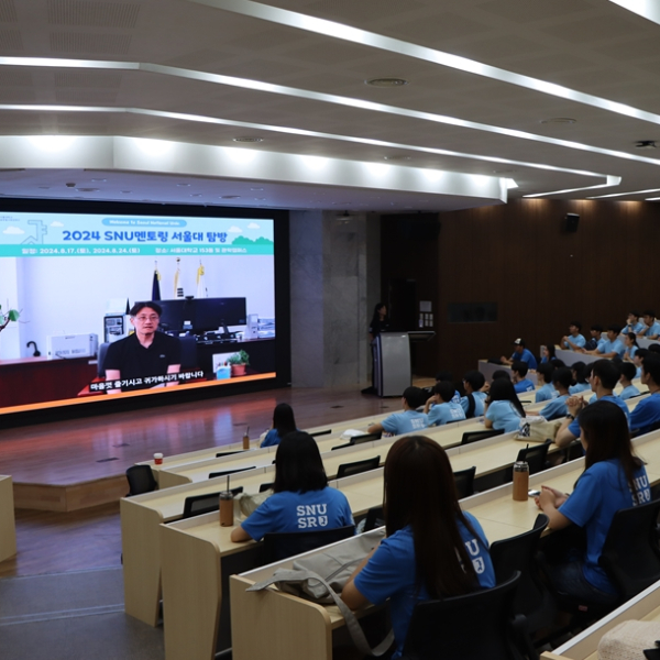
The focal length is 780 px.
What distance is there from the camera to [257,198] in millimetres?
10500

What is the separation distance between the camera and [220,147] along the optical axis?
7.85 meters

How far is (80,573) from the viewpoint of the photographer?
5621 millimetres

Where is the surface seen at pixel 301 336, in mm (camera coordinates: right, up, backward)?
(-481, -104, -13367)

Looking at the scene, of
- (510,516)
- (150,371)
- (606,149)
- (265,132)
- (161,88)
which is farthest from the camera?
(150,371)

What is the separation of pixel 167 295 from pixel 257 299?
1714 mm

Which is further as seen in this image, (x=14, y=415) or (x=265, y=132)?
(x=14, y=415)

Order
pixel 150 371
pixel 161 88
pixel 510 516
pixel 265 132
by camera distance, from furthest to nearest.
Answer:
pixel 150 371
pixel 265 132
pixel 161 88
pixel 510 516

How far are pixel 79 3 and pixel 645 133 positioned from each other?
5.78 meters

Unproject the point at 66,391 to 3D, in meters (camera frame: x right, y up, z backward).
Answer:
(-3.59, -0.83, -10.62)

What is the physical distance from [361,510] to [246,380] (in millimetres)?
8752

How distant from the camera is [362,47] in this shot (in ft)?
14.2

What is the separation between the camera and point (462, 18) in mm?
3850

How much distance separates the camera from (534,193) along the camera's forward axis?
13.7 m

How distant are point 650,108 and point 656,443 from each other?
2.77 meters

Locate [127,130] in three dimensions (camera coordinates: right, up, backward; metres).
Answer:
(-1.74, 1.71, -6.68)

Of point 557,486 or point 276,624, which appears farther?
point 557,486

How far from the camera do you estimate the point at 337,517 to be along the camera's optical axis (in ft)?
11.6

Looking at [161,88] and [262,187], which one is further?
[262,187]

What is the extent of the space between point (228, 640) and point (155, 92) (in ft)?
11.5

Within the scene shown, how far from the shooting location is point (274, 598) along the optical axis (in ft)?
9.45

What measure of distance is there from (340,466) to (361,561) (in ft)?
6.38

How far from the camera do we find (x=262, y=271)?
12.7m
